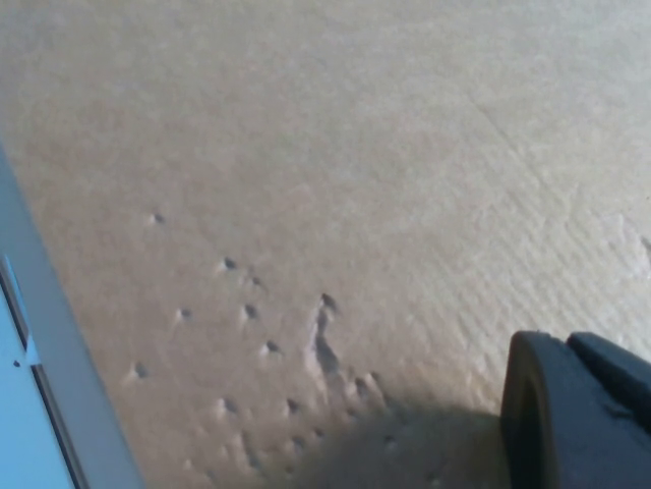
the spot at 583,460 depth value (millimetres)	75
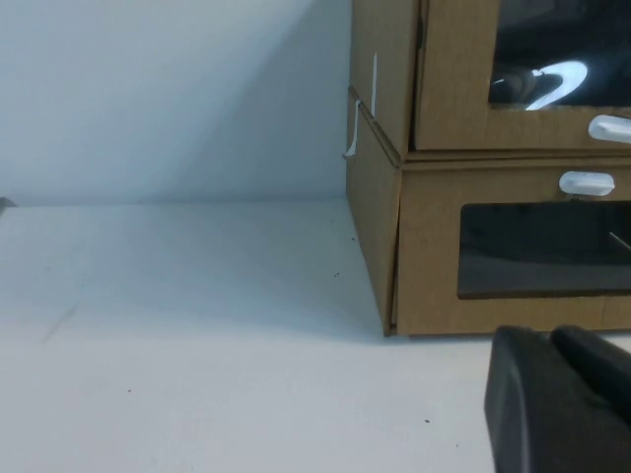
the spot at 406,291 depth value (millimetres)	438
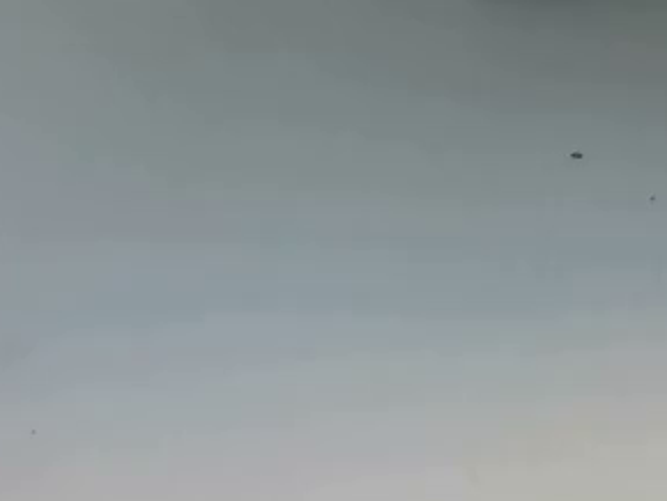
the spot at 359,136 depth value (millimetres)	377
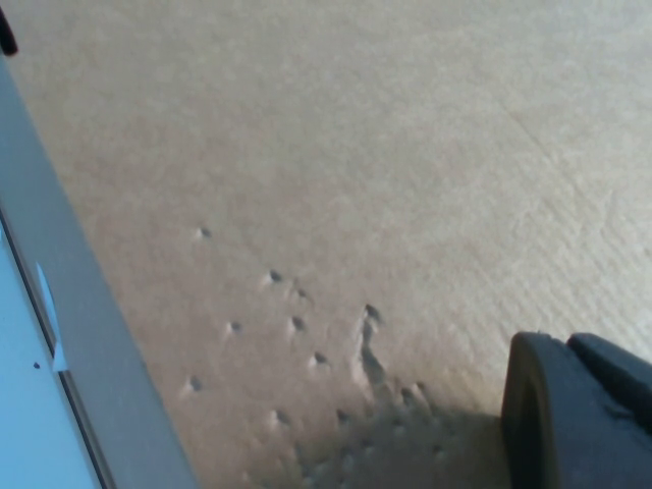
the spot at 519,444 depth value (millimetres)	107
